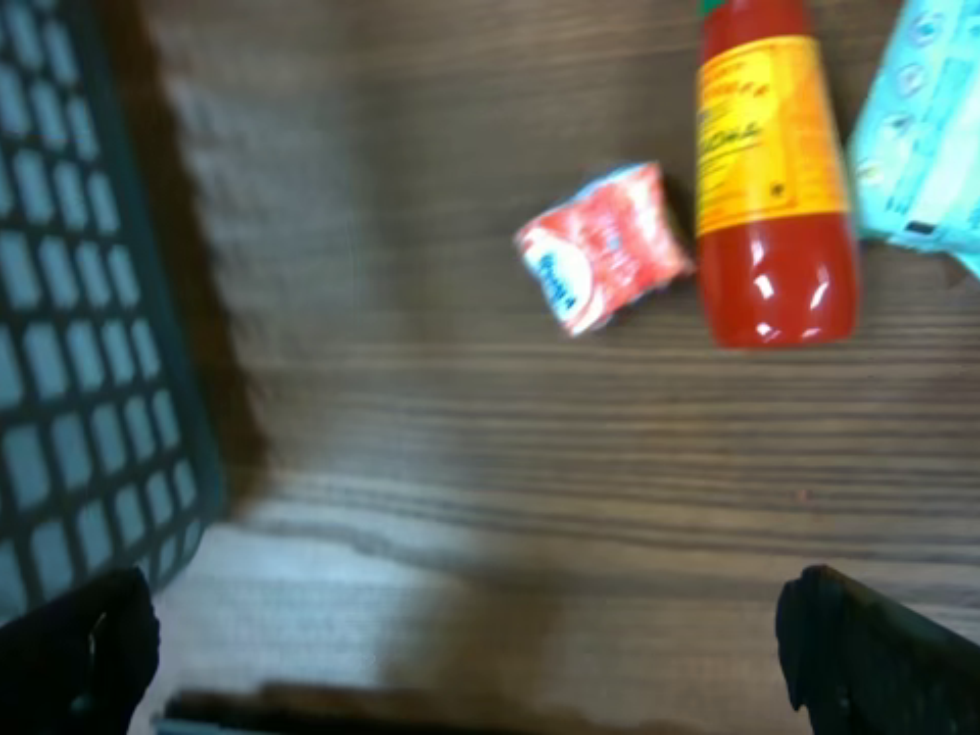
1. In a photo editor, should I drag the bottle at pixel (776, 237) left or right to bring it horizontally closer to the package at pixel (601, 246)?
Left
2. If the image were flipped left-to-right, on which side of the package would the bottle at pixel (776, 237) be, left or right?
Left
